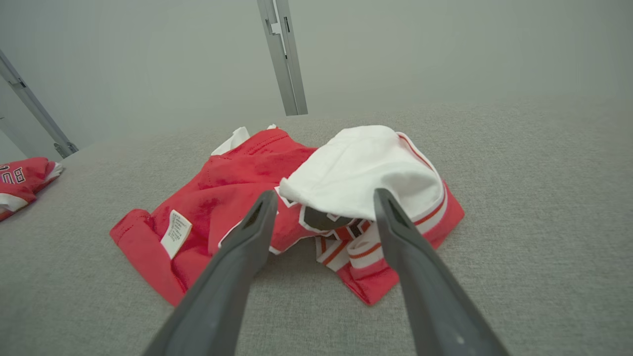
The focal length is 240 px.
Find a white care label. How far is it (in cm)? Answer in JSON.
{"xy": [179, 229], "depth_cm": 19.8}
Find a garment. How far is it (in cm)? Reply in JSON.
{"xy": [243, 172], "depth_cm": 20.4}
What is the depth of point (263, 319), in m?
0.164
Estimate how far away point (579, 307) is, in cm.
13.9
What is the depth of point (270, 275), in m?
0.187
